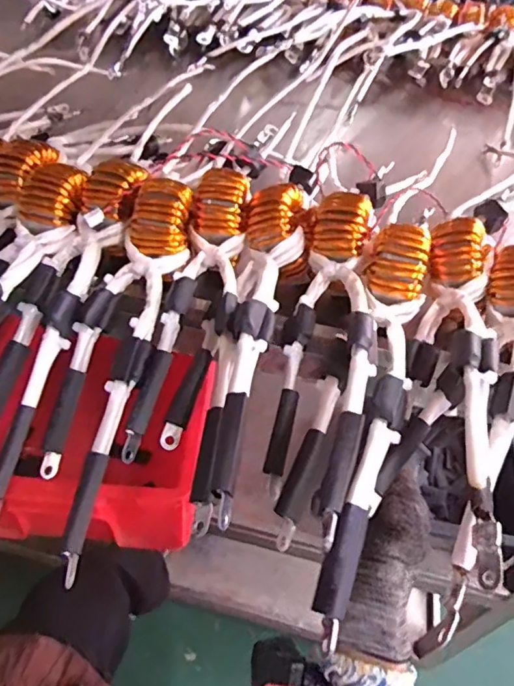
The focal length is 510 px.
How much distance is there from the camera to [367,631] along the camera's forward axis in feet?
1.039

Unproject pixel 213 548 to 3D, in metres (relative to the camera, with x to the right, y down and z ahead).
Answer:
(-0.094, 0.441, 1.088)

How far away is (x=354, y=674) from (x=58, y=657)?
0.344 m

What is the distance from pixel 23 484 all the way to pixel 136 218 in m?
0.349

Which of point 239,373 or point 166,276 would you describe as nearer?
point 239,373

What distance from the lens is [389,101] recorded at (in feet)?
2.478

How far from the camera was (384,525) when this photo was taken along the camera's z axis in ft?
1.062

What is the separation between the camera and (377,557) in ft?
1.041

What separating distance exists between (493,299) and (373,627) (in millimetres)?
243

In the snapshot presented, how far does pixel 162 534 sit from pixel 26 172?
1.429ft

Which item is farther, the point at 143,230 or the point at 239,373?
the point at 143,230

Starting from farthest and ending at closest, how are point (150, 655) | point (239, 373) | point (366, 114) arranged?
1. point (150, 655)
2. point (366, 114)
3. point (239, 373)

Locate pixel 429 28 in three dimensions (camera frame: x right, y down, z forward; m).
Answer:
(0.263, -0.481, 0.777)

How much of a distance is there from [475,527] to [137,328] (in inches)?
9.58

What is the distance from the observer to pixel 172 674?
104.8 centimetres

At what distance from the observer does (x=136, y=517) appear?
58.6 centimetres

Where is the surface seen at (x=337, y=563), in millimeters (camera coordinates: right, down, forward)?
(43, 117, 270)

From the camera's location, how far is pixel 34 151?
42.6cm

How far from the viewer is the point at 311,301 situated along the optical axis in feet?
1.255

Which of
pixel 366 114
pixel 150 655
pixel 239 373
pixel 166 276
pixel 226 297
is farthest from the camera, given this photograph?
pixel 150 655

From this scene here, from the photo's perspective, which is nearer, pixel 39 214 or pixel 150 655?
pixel 39 214

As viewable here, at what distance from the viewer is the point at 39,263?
0.383 metres

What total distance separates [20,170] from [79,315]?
0.487ft
